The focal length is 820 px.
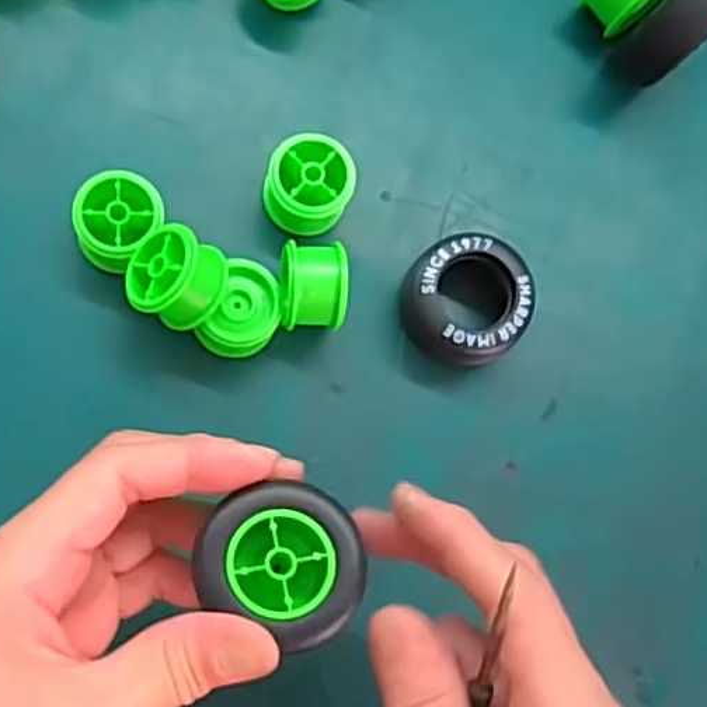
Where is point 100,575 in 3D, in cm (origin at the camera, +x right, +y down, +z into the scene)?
(-7.8, 6.9, 23.9)

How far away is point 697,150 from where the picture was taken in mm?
396

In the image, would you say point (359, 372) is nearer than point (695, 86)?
Yes

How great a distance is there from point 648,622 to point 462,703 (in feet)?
0.478

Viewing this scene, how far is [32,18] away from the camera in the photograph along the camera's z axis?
13.50 inches

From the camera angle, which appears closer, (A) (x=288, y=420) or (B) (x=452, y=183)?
(A) (x=288, y=420)

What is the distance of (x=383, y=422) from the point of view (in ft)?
1.113

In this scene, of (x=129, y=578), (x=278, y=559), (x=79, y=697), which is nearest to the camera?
(x=79, y=697)

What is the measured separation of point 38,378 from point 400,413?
0.146 metres

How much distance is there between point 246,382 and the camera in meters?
0.330

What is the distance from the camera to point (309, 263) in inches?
12.16

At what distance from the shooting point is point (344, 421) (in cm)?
33.7

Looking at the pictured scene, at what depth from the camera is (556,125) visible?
1.248ft

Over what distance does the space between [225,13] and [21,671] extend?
0.284 m

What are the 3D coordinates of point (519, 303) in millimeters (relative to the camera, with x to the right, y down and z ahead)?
(63, -17, 338)

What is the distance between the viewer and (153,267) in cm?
29.7

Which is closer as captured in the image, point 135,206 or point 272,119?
point 135,206

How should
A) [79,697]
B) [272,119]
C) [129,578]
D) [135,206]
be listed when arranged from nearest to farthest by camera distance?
1. [79,697]
2. [129,578]
3. [135,206]
4. [272,119]

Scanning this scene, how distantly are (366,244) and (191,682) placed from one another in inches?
7.89

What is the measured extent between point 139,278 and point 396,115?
0.453 ft

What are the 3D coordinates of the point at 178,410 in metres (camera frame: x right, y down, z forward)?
(-0.071, 0.023, 0.323)

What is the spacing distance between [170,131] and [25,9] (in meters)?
0.078

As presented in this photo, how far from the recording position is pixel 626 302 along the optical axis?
368mm
